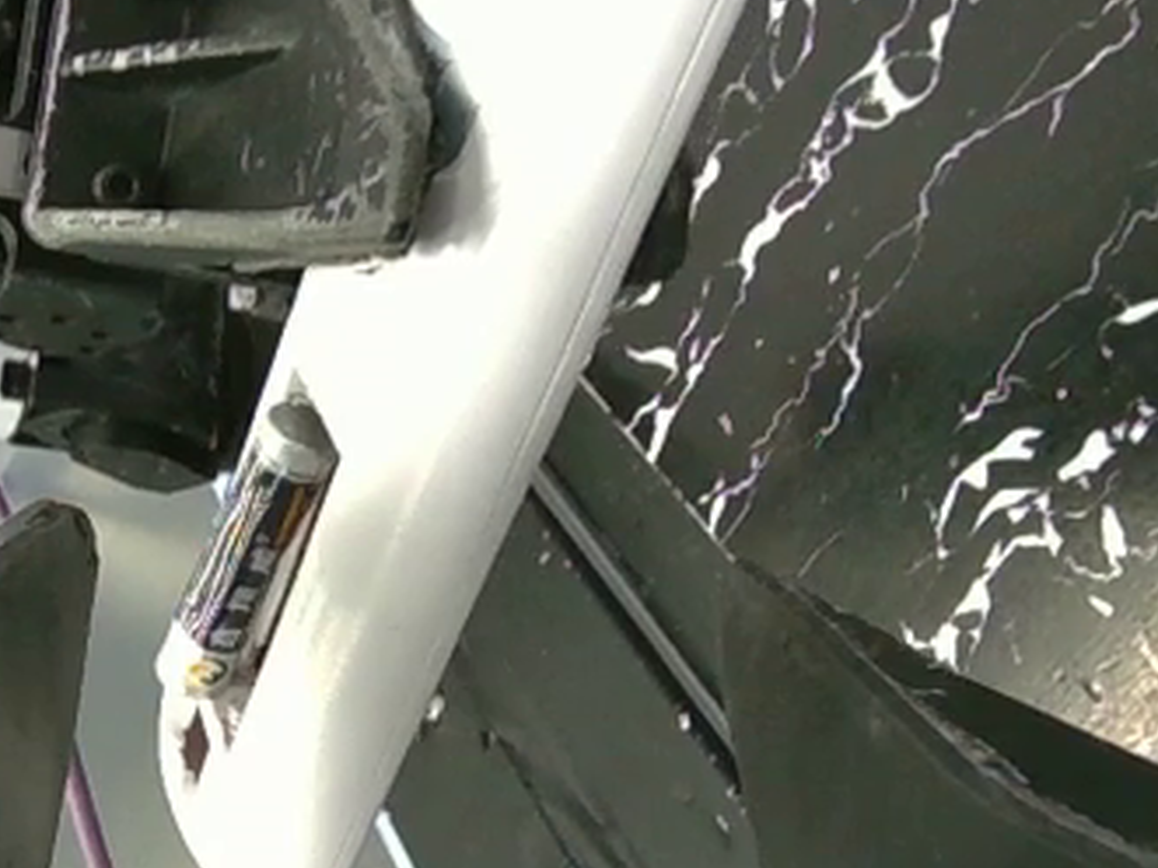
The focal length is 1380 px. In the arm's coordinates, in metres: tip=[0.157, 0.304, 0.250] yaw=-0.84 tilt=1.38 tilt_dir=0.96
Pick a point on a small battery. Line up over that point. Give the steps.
Small battery: pixel (274, 495)
Going straight down, the gripper lands at: (392, 599)
Offset right in the picture ~ -0.014 m
Offset up in the picture ~ 0.015 m
Picture right, in the arm's axes = (cos(yaw), sin(yaw)) = (cos(-0.84), sin(-0.84)) = (0.667, -0.745)
Picture up, in the arm's axes = (-sin(yaw), cos(yaw)) = (0.745, 0.667)
Move = offset right * picture right + offset up * picture up = -0.014 * (0.667, -0.745) + 0.015 * (0.745, 0.667) = (0.002, 0.020) m
New position = tip + move = (0.157, 0.304) + (0.002, 0.020) = (0.159, 0.324) m
Distance to move = sqrt(0.002**2 + 0.020**2) = 0.02010 m
Already lined up (within 0.02 m)? 0.02010 >= 0.02, so no
